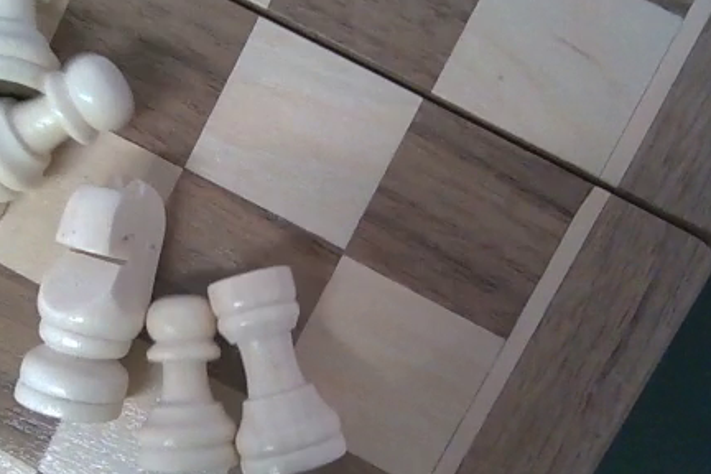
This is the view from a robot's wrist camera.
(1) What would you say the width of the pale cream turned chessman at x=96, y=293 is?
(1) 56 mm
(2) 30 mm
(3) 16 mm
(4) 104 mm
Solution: (3) 16 mm
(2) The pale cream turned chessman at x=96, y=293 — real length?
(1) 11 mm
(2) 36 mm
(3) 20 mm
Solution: (2) 36 mm
